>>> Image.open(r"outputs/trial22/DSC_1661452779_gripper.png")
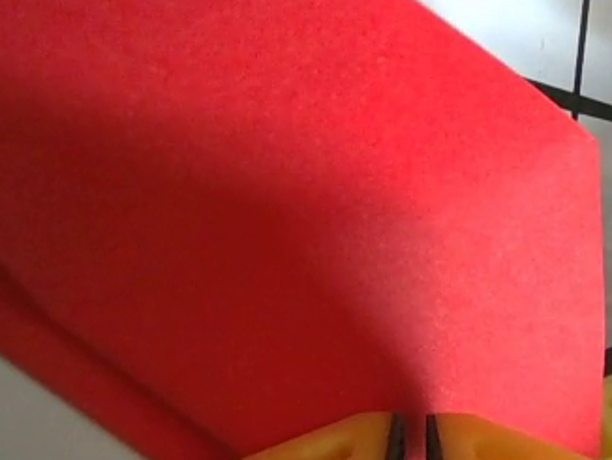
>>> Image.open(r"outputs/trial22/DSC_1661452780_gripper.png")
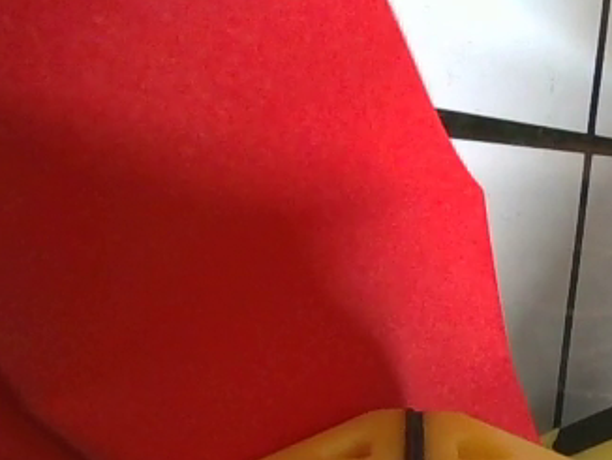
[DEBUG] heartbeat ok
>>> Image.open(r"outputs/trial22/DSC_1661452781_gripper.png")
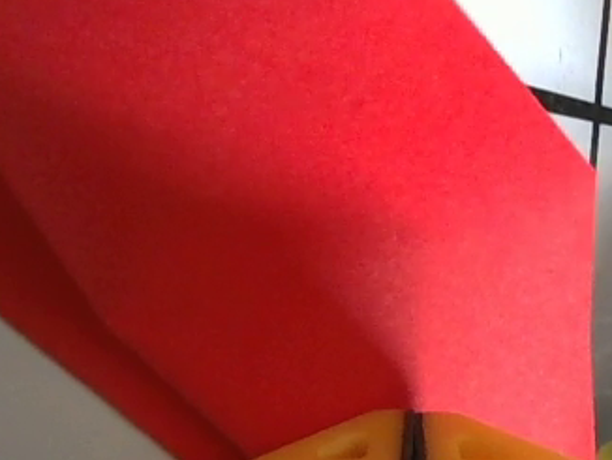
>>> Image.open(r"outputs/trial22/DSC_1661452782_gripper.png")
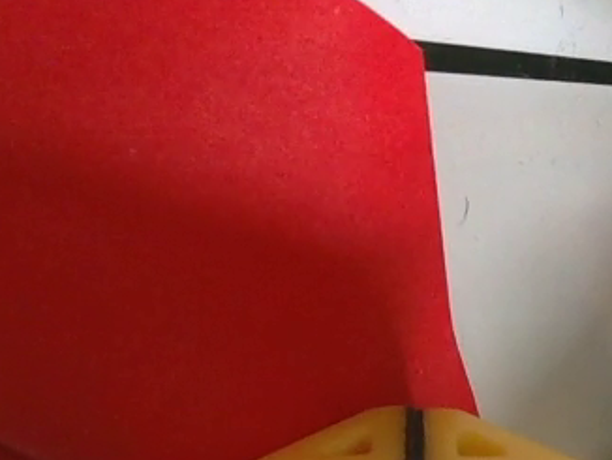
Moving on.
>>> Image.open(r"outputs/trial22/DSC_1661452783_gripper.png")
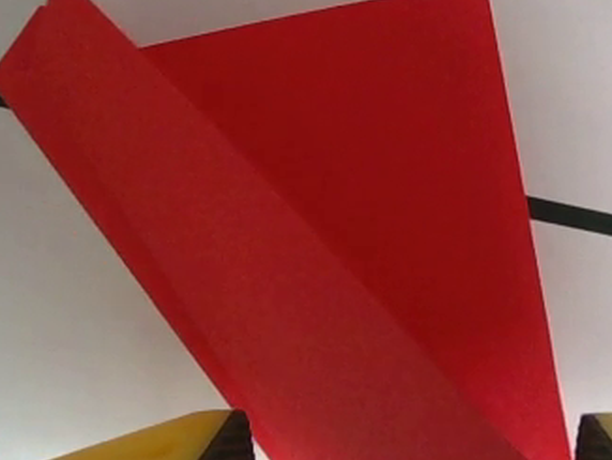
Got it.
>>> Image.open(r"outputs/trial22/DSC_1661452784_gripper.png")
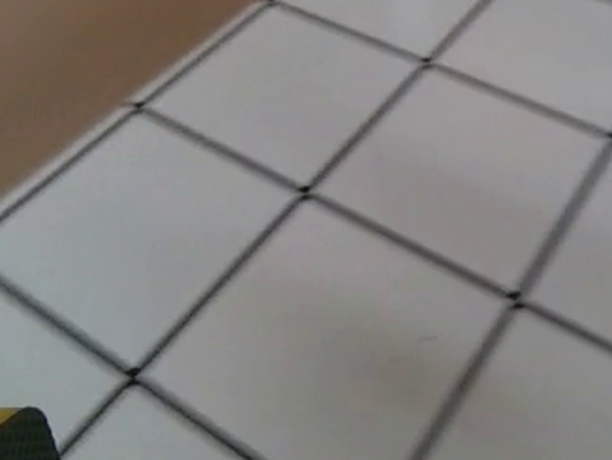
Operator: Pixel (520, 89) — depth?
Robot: About 34.7cm
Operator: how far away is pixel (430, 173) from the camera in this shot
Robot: About 32.0cm
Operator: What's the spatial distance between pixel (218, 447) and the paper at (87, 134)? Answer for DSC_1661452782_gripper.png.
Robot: About 3.6cm
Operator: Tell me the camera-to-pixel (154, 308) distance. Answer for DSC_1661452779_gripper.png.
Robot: About 7.3cm
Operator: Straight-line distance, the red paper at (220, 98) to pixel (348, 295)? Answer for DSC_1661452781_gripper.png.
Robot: About 2.8cm
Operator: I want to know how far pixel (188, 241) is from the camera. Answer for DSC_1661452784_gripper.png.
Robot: About 31.2cm
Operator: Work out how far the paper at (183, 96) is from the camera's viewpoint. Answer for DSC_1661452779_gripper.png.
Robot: About 6.8cm
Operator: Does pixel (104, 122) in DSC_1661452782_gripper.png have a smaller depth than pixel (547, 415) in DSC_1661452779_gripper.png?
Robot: Yes
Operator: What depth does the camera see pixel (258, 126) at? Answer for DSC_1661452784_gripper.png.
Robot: About 35.0cm
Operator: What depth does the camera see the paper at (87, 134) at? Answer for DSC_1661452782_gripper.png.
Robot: About 7.1cm
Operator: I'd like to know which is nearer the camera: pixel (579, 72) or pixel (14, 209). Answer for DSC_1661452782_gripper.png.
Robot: Pixel (14, 209)
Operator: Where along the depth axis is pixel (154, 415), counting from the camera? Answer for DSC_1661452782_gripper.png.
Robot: About 7.9cm
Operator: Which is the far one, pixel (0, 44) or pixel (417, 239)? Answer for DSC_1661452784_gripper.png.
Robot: Pixel (0, 44)
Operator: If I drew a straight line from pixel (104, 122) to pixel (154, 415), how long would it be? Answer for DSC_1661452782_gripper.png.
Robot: About 3.0cm
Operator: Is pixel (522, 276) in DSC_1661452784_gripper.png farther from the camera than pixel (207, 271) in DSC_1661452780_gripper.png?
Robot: Yes
